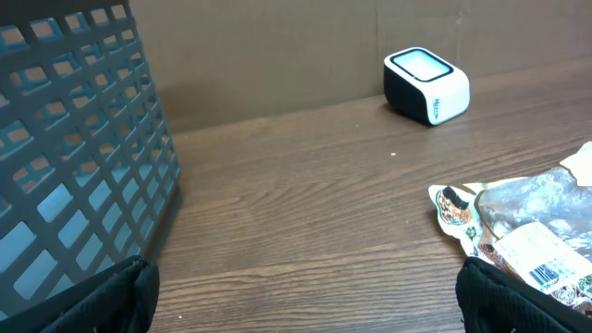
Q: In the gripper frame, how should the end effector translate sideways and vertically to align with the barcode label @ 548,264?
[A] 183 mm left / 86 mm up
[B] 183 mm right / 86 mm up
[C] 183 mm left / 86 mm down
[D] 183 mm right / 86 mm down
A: D
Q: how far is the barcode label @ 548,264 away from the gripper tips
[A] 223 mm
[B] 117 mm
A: A
